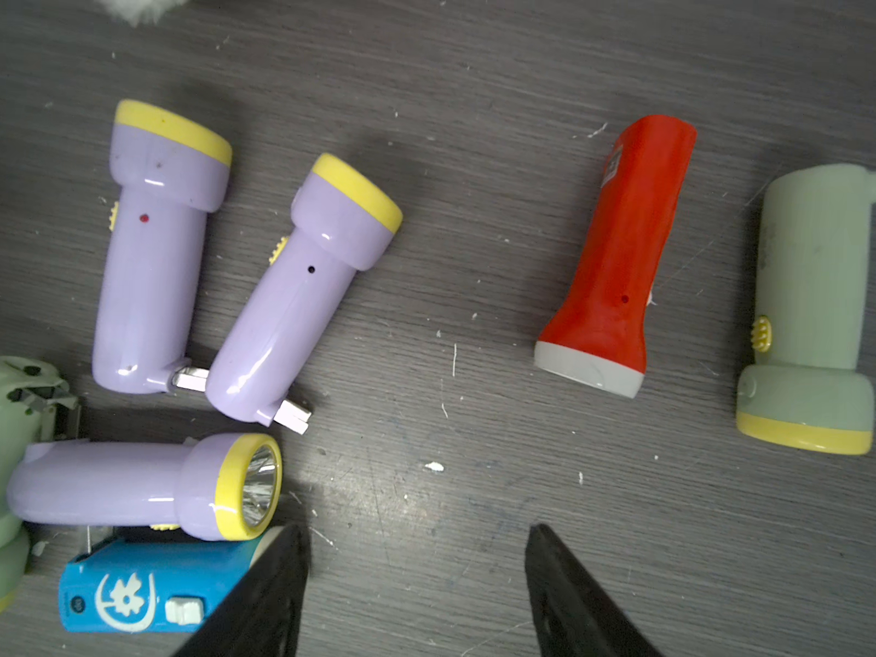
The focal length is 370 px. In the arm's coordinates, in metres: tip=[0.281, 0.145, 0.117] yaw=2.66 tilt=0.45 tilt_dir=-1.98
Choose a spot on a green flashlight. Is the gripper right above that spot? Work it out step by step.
Green flashlight: pixel (7, 393)
Where the gripper would land: (434, 426)
Offset right in the picture ≈ -0.196 m
Offset up in the picture ≈ 0.022 m
Picture right, in the arm's axes = (cos(yaw), sin(yaw)) = (cos(2.66), sin(2.66)) = (-0.886, 0.463)
Picture up, in the arm's axes = (-sin(yaw), cos(yaw)) = (-0.463, -0.886)
Move = offset right × picture right + offset up × picture up = -0.196 × (-0.886, 0.463) + 0.022 × (-0.463, -0.886) = (0.163, -0.110) m
New position = tip + move = (0.281, 0.145) + (0.163, -0.110) = (0.444, 0.035) m
Length of the move = √(0.163² + (-0.110)²) = 0.197 m
Lined up (within 0.02 m)? 0.197 ≥ 0.02, so no
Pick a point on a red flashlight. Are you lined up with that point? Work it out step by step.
Red flashlight: pixel (592, 340)
Where the gripper would land: (434, 426)
Offset right in the picture ≈ 0.070 m
Offset up in the picture ≈ 0.046 m
Picture right, in the arm's axes = (cos(yaw), sin(yaw)) = (cos(2.66), sin(2.66)) = (-0.886, 0.463)
Picture up, in the arm's axes = (-sin(yaw), cos(yaw)) = (-0.463, -0.886)
Move = offset right × picture right + offset up × picture up = 0.070 × (-0.886, 0.463) + 0.046 × (-0.463, -0.886) = (-0.083, -0.008) m
New position = tip + move = (0.281, 0.145) + (-0.083, -0.008) = (0.198, 0.137) m
Length of the move = √((-0.083)² + (-0.008)²) = 0.083 m
Lined up (within 0.02 m)? 0.083 ≥ 0.02, so no
